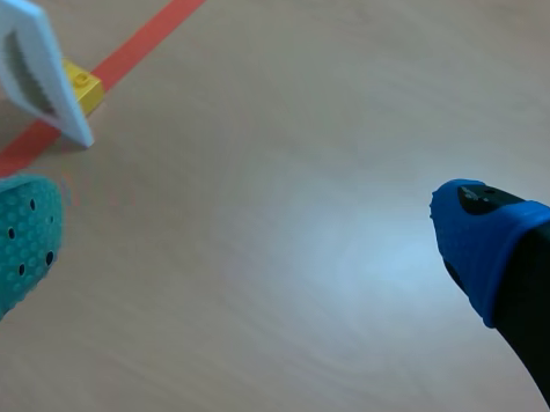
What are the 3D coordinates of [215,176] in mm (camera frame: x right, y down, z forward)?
(-41, -21, 315)

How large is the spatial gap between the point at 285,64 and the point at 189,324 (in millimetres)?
209

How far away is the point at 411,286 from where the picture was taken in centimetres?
30.1

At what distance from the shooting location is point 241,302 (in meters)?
0.29

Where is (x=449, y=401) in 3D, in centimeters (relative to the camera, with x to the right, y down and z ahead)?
(10.7, 12.0, 27.8)

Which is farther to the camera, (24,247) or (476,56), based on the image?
(476,56)

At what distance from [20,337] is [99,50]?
0.21 m

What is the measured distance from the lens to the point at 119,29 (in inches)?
13.69

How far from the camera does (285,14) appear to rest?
0.37m

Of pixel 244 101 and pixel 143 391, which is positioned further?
pixel 244 101

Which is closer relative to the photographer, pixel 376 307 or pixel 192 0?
pixel 376 307

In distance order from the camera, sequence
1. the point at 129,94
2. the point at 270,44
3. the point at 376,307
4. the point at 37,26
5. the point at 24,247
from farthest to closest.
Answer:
1. the point at 270,44
2. the point at 129,94
3. the point at 376,307
4. the point at 37,26
5. the point at 24,247

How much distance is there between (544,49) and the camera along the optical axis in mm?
393

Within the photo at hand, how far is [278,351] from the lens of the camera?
0.913 feet

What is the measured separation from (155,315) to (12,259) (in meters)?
0.19

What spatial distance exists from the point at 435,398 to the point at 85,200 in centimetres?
25.4

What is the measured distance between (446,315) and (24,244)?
26.7 centimetres

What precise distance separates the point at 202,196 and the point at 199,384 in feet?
0.39

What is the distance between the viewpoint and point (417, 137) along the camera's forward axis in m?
0.34

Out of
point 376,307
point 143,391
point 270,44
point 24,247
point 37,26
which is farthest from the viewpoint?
point 270,44

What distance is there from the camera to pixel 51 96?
0.885 feet

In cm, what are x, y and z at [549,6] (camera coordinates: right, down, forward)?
(26.4, -19.2, 41.4)

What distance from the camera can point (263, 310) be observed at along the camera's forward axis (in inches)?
11.25
